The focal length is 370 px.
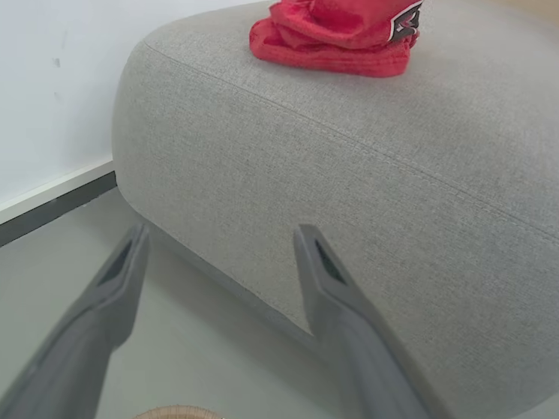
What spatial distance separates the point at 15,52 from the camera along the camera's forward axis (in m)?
0.402

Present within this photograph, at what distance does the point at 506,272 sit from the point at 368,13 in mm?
241

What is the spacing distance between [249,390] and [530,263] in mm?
332

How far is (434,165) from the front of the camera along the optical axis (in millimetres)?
320

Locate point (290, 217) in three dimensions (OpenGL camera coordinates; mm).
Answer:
(10, -8, -359)

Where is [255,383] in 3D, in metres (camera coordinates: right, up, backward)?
(-0.030, -0.226, -0.463)

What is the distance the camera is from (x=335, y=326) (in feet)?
0.287

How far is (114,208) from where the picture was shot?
0.622m

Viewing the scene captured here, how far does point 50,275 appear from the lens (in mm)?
487

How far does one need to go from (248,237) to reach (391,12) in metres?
0.248

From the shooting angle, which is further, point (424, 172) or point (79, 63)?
point (79, 63)

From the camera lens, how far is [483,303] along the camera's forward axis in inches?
12.27

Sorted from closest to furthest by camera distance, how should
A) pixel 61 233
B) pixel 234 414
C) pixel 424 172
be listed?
pixel 424 172 → pixel 234 414 → pixel 61 233

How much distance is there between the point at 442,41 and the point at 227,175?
1.095 feet

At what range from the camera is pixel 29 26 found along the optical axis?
0.404 metres

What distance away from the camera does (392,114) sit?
34.2 centimetres

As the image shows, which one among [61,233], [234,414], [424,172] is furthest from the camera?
[61,233]

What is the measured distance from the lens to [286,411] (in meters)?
0.449

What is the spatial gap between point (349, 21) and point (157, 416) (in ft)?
1.226

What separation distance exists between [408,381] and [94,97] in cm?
59.7

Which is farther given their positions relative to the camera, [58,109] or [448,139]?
[58,109]

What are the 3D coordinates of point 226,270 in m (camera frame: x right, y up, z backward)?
(-0.065, -0.075, -0.442)

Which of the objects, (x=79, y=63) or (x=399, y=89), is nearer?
(x=399, y=89)
